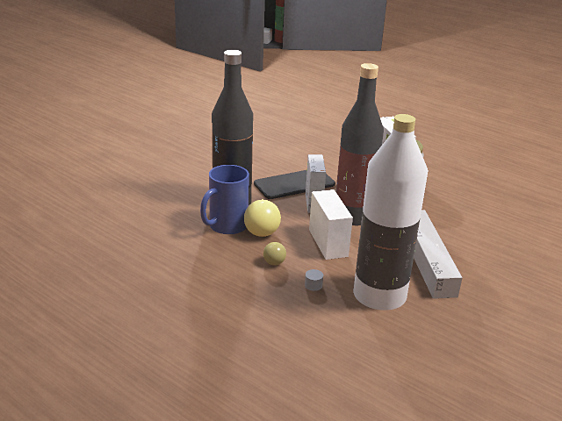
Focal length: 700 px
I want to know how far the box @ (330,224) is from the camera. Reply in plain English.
3.9 feet from the camera.
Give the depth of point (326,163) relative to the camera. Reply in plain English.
The camera is 5.0 feet from point (326,163).
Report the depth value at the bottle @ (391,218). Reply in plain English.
Roughly 3.3 feet from the viewpoint.
